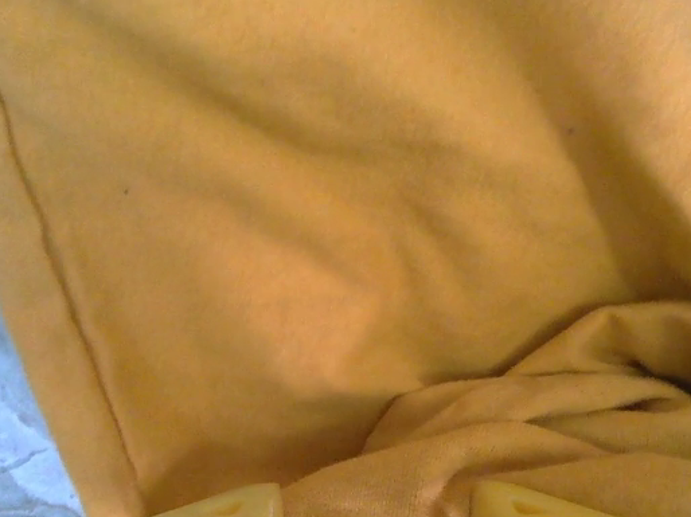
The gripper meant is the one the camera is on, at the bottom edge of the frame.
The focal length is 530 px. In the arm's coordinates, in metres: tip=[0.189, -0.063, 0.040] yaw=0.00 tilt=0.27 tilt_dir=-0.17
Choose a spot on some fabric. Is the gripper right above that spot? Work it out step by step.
Fabric: pixel (374, 251)
Going straight down, the gripper lands at: (374, 510)
Error right in the image ≈ 0.008 m
Error up in the image ≈ 0.037 m
Image right, in the arm's axes = (cos(yaw), sin(yaw)) = (cos(0.00), sin(0.00)) = (1.000, 0.000)
Image up, in the arm's axes = (-sin(yaw), cos(yaw)) = (0.000, 1.000)
Move = error right × image right + error up × image up = 0.008 × (1.000, 0.000) + 0.037 × (0.000, 1.000) = (0.008, 0.037) m
Goal = tip + move = (0.189, -0.063) + (0.008, 0.037) = (0.197, -0.026) m
Distance to move = √(0.008² + 0.037²) = 0.038 m
Lined up (within 0.02 m)? 0.038 ≥ 0.02, so no
